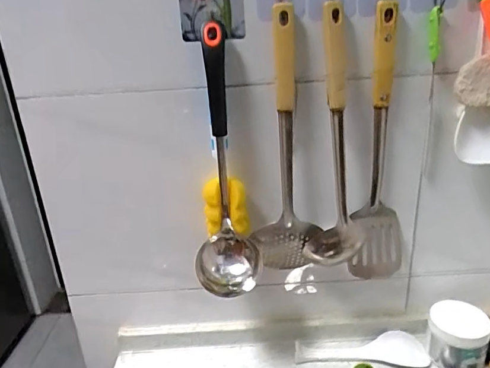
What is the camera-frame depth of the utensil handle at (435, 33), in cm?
50.0
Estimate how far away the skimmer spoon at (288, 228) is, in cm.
54.5
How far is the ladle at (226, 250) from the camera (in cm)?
51.3
